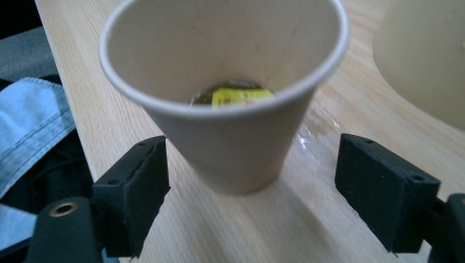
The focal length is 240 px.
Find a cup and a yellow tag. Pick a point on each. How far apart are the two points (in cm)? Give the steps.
Cup: pixel (181, 46), depth ≈ 10.4 cm
Yellow tag: pixel (228, 95), depth ≈ 12.1 cm
Offset across the image ≈ 2.8 cm
Depth offset = 12.1 − 10.4 = 1.7 cm
Distance = √(offset across the image² + depth offset²) = √(2.8² + 1.7²) = 3.3 cm
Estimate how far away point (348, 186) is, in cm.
8.8
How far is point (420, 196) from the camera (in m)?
0.061
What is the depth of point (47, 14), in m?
0.250
